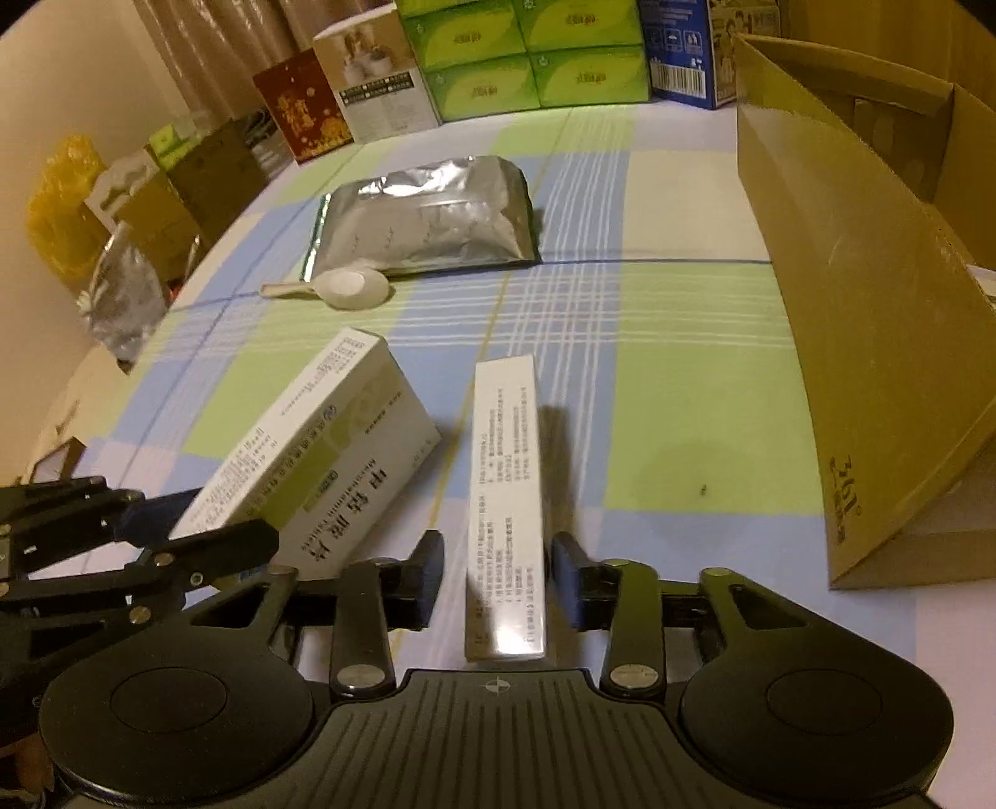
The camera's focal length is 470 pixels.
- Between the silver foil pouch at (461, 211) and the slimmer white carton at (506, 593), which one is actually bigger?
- the silver foil pouch
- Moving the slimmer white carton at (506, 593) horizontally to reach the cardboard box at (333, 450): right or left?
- left
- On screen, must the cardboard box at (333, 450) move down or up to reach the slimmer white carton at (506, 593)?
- down
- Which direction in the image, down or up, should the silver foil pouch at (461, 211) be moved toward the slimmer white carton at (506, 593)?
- down
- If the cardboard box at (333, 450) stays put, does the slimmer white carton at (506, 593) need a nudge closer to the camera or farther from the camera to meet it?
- farther
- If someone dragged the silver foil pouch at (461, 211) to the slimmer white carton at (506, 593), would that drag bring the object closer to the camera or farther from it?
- closer
